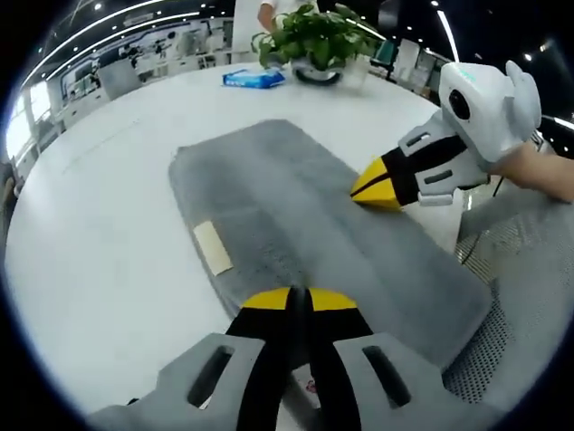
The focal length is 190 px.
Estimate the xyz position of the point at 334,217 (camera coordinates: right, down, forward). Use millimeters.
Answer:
(40, 2, 157)

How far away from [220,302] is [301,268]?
6.2 cm

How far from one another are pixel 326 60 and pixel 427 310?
0.574 meters

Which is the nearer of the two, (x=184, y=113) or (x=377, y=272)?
(x=377, y=272)

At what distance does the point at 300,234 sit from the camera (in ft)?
0.476

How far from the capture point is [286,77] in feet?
1.829

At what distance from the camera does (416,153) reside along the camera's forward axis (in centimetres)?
13.6

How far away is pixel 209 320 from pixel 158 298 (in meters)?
0.044

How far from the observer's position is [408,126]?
0.386m

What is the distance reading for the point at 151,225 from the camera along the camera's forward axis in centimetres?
14.9

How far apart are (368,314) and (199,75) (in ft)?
3.014

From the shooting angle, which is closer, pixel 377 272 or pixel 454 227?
pixel 377 272

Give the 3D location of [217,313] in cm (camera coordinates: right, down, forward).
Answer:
(-4.8, 6.7, 11.3)

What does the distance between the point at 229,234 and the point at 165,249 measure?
0.200ft

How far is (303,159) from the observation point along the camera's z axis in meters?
0.205

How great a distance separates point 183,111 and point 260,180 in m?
0.295

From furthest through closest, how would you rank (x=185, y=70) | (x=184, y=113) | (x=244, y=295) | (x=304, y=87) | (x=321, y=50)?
(x=185, y=70) → (x=304, y=87) → (x=321, y=50) → (x=184, y=113) → (x=244, y=295)

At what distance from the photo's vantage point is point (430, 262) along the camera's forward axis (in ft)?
0.429

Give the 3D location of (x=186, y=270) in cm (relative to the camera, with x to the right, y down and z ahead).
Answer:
(-7.8, 4.2, 12.9)

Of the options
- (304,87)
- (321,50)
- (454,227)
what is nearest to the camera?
(454,227)

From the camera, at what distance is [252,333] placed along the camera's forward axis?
0.069m

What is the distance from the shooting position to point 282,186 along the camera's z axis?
0.577 ft

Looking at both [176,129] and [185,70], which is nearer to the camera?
[176,129]
